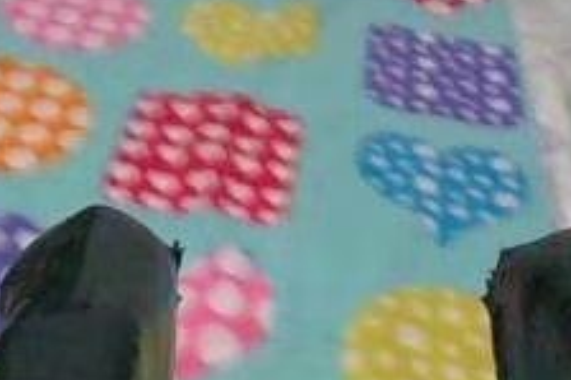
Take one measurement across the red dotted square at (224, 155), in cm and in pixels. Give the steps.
Physical size ≈ 12.7 cm
Endpoints: (122, 143), (296, 165)
Size in the image = √((296 − 122)² + (165 − 143)²) = 175 px
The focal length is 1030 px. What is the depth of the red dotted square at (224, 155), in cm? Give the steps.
Depth = focal length × physical size ÷ size in the image = 1030 × 12.7 ÷ 175 = 74.7 cm
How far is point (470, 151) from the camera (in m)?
0.79
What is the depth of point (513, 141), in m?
0.81
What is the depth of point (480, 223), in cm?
72.8
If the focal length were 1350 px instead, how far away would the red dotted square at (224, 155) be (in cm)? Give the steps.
Depth = focal length × physical size ÷ size in the image = 1350 × 12.7 ÷ 175 = 98.0 cm
